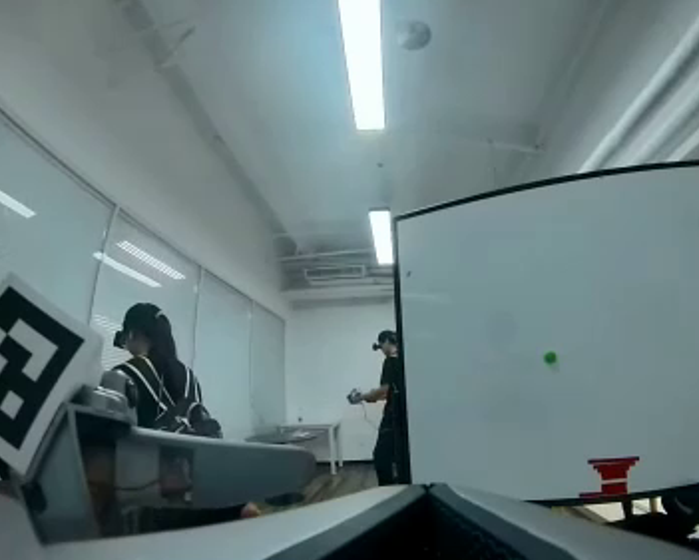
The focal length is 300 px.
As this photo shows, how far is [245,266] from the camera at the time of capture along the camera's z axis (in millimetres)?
3760

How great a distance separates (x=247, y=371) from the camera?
353.0cm

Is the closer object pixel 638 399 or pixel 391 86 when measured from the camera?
pixel 638 399

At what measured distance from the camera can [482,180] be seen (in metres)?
2.942

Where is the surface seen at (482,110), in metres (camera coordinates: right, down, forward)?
(0.992, -1.416, 2.180)

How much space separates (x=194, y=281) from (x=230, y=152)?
1.287 m

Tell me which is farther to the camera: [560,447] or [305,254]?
[305,254]

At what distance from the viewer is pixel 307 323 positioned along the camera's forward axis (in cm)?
505.0

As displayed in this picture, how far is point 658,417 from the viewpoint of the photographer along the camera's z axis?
1.369 ft

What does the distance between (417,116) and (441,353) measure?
224.5cm

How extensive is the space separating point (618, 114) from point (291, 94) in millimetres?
2282

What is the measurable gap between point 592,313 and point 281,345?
14.577 feet

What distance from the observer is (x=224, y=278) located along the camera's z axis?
3.307 metres

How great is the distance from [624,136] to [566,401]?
102.0 cm

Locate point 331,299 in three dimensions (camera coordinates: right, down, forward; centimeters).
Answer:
(-30.7, 33.0, 517.5)

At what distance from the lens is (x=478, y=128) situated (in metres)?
2.349

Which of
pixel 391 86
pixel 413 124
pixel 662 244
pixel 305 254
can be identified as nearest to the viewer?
pixel 662 244

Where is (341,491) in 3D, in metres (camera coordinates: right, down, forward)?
(-0.203, 2.384, 2.971)

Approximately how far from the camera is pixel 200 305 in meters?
2.884

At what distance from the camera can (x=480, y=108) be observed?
7.094 feet

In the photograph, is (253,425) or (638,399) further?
(253,425)

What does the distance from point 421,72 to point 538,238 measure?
1.894 m

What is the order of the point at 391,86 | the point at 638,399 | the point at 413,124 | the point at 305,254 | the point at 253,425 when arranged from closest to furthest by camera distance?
the point at 638,399, the point at 391,86, the point at 413,124, the point at 253,425, the point at 305,254
